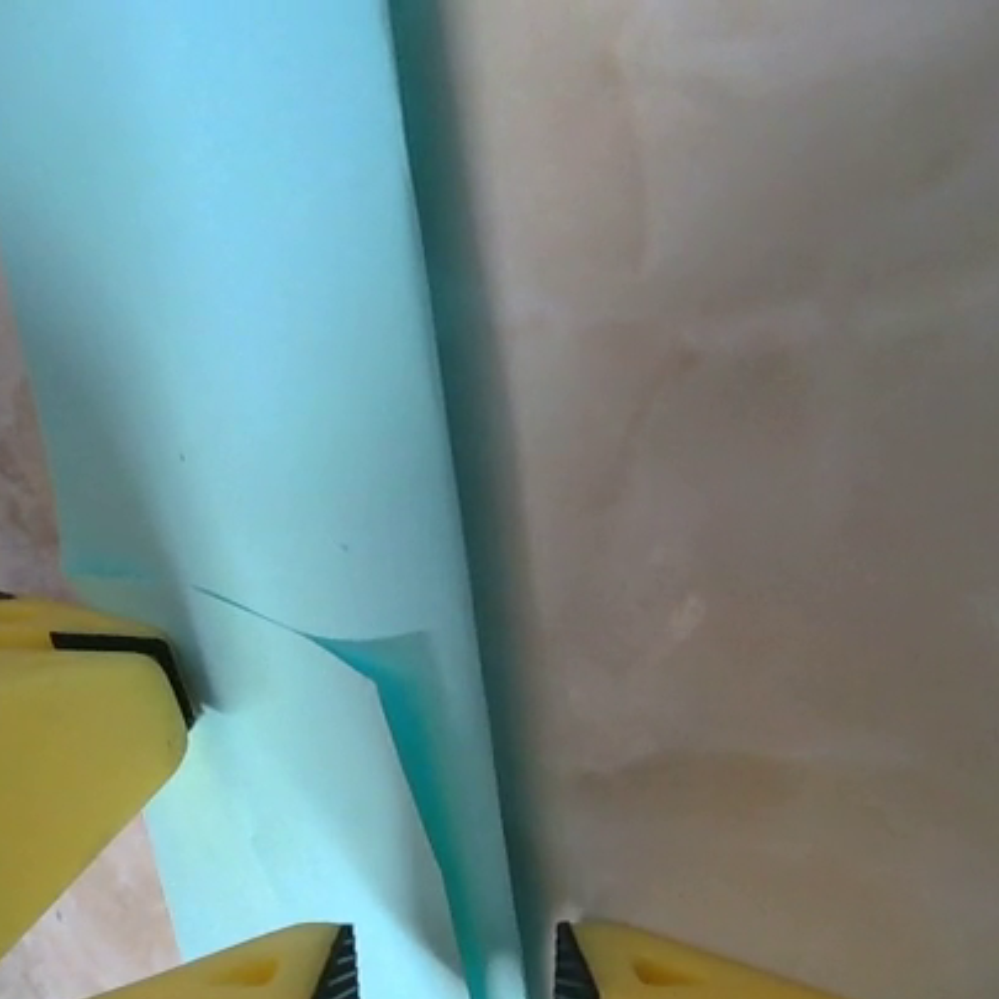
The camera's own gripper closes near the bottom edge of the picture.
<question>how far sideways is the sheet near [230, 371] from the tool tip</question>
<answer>Left 2.4 centimetres.</answer>
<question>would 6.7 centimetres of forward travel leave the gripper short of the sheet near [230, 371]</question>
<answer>No.</answer>
